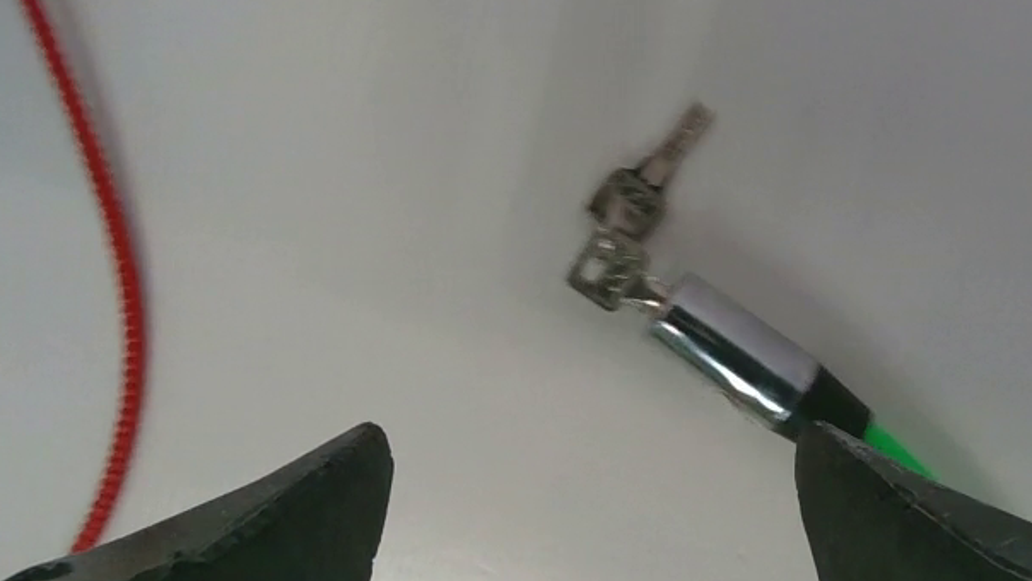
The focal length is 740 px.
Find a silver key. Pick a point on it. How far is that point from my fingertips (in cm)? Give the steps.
Where the fingertips would meet: pixel (588, 440), depth ~ 14.9 cm
Silver key: pixel (629, 204), depth ~ 19.3 cm
Forward = object depth - fingertip depth = 19.3 - 14.9 = 4.4 cm
Right of the fingertips ~ 1.1 cm
Down from the fingertips ~ -5.7 cm
Total distance = sqrt(forward**2 + right**2 + down**2) = sqrt(4.4**2 + 1.1**2 + (-5.7)**2) = 7.3 cm
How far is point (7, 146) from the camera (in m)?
0.21
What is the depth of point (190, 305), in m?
0.21
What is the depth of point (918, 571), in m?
0.09
